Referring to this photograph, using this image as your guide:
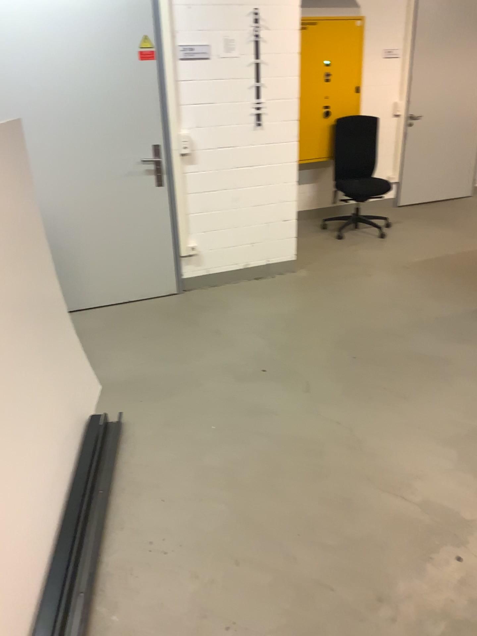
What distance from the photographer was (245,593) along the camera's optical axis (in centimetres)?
170

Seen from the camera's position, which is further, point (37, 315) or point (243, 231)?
point (243, 231)

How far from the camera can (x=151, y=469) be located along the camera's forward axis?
7.36 feet

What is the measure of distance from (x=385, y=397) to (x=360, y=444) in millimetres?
416

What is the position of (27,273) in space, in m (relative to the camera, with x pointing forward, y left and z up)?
(2.20, 0.88, 0.16)

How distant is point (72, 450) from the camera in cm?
224

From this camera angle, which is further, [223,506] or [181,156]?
[181,156]

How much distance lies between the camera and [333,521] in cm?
195

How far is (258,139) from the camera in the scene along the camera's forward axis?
12.7 feet

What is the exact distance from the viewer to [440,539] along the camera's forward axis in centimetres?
186

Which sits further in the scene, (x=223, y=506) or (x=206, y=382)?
(x=206, y=382)

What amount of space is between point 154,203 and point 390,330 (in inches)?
72.6

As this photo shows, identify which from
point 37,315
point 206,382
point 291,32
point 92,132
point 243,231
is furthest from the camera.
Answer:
point 243,231

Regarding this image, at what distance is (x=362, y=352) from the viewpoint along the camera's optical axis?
3.10 metres

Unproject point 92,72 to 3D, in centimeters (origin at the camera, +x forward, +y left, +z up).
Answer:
(329, 91, 149)

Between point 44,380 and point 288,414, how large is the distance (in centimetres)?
114

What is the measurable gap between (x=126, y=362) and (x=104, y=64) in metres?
1.87

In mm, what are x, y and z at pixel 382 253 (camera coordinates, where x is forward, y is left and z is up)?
(4793, -1322, 525)

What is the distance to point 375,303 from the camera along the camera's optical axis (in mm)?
3762

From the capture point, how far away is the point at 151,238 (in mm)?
3842

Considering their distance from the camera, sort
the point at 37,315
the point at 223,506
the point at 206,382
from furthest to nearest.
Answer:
the point at 206,382
the point at 37,315
the point at 223,506

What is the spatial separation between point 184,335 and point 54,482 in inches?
60.0

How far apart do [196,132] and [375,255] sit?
6.58 ft
